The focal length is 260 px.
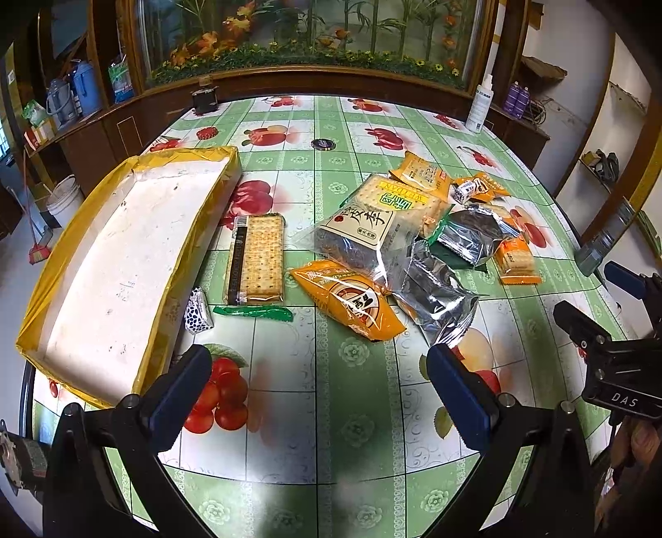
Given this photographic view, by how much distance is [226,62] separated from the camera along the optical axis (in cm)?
85.4

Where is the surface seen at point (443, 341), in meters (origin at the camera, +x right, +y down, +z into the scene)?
(0.095, 0.053, 0.174)

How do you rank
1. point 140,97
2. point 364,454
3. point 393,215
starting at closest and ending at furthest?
point 364,454 < point 393,215 < point 140,97

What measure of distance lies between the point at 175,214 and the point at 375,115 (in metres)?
0.44

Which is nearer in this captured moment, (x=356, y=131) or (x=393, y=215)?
(x=393, y=215)

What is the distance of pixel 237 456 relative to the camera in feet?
0.43

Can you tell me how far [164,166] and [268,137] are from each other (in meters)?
0.17

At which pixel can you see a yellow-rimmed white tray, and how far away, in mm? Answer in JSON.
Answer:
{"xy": [199, 232], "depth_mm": 200}

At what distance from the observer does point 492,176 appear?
0.36 m

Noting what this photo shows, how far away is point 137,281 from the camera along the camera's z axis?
0.20 meters

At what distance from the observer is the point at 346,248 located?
0.643ft

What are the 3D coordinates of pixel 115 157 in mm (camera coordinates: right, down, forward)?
(-1118, -627, 961)

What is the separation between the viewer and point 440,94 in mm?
981

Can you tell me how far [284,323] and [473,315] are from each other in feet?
0.51

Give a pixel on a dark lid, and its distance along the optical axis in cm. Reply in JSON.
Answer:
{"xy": [324, 144], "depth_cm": 35.5}

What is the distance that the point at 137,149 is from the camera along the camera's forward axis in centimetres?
103.9

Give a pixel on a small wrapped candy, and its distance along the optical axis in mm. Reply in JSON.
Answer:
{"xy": [197, 311], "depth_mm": 176}

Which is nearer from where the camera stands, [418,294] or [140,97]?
[418,294]

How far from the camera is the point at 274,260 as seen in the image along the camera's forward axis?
0.667 feet

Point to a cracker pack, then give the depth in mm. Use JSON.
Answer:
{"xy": [255, 260], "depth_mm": 202}

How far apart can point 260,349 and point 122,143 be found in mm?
1483

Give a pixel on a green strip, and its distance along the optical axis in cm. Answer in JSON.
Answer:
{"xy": [253, 311], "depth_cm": 18.2}

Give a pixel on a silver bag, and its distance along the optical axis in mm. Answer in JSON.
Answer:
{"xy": [435, 298], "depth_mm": 178}
